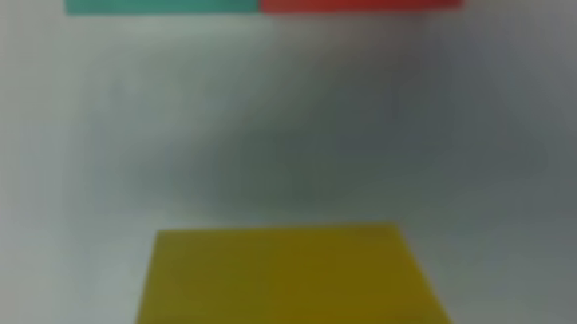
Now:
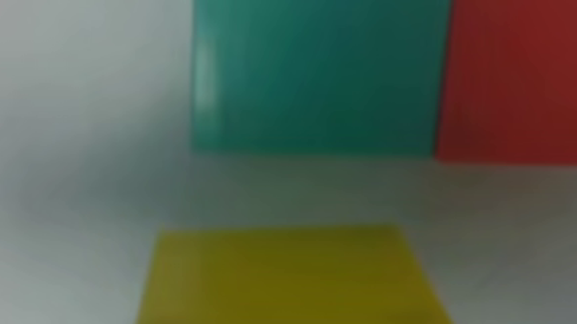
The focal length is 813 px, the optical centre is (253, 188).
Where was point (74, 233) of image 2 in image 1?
[7, 133]
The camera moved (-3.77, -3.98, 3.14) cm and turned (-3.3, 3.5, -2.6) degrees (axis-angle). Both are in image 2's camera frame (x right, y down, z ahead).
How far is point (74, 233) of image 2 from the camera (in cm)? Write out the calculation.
In image 1: (7, 133)
Lens distortion: small
With the camera's turn undone = (7, 133) rotated by (3.3, -3.5, 2.6) degrees = (-46, 72)
Shift in y = 72 - 233 = -161 px
Pixels from centre = 72 - 188 = -116 px
Depth = (focal length * move down - pixels from centre * move ahead) / shift = (813 * (-3.98) - (-116) * 3.14) / (-161) = (-3235.74 - (-364.24)) / (-161) = -2871.5 / (-161) = 17.8 cm
